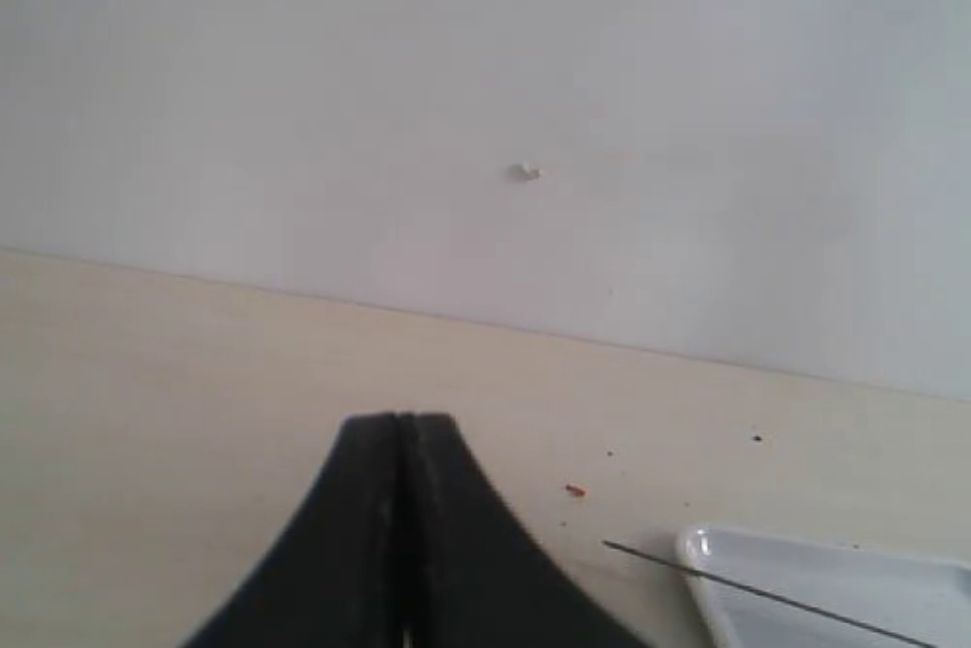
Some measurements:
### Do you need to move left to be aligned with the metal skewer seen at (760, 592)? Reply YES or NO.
NO

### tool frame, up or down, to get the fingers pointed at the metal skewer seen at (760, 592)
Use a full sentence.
In gripper coordinates, the vertical direction toward the metal skewer seen at (760, 592) is down.

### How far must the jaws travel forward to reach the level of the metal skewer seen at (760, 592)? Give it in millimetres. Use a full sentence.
The approach-axis offset between the TCP and the metal skewer seen at (760, 592) is 288 millimetres.

